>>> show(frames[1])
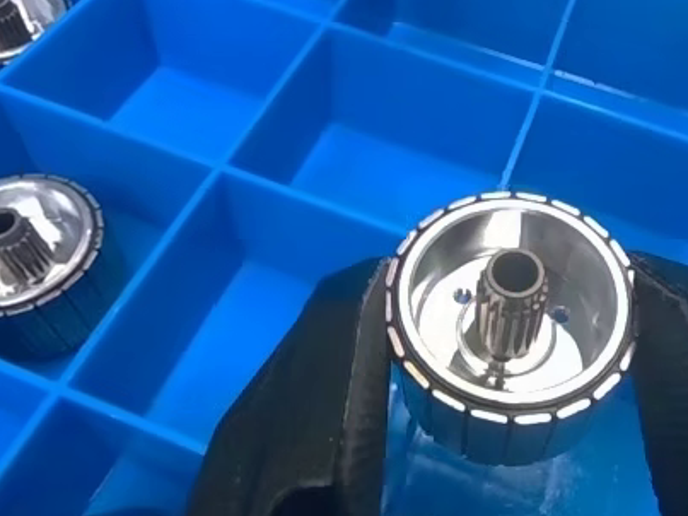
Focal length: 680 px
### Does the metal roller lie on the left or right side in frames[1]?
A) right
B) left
A

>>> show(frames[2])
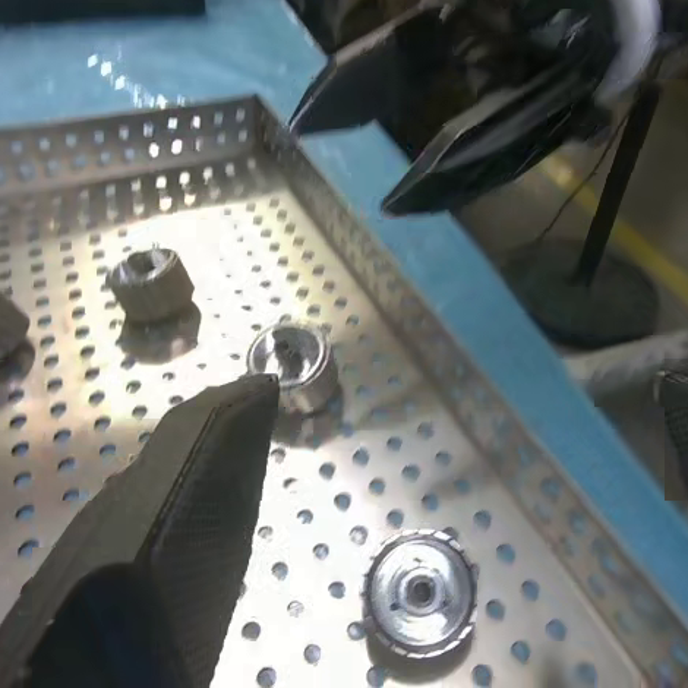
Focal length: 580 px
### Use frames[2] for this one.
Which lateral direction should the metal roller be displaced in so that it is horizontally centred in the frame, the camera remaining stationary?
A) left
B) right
B

